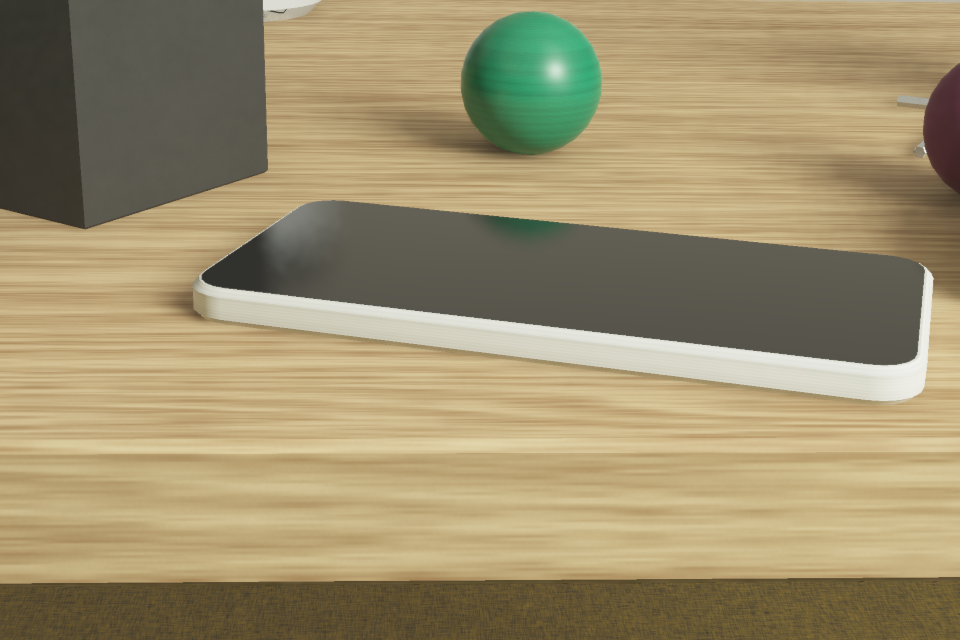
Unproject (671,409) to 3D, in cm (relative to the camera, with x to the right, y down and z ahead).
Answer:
(3.6, 1.7, 29.8)

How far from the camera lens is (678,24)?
2.317 ft

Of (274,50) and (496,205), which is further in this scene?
(274,50)

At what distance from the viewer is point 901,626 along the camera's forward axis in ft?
6.063

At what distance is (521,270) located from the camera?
1.142 feet

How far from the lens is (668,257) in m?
0.359

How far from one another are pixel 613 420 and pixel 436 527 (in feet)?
0.126

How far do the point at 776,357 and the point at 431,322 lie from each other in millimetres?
70

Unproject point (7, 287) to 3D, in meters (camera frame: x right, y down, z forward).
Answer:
(-0.107, -0.007, 0.356)

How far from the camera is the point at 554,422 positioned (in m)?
0.291

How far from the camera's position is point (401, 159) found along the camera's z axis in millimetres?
471

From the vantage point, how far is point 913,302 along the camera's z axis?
0.333 meters

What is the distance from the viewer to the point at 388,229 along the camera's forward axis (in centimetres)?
37.5

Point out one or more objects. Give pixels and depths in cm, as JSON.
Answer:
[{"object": "ball", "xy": [531, 82], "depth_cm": 45.3}]

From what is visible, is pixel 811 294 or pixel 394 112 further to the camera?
pixel 394 112

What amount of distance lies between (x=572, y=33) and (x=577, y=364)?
17.4cm

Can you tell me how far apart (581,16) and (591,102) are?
0.884 feet

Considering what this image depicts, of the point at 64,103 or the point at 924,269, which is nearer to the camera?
the point at 924,269
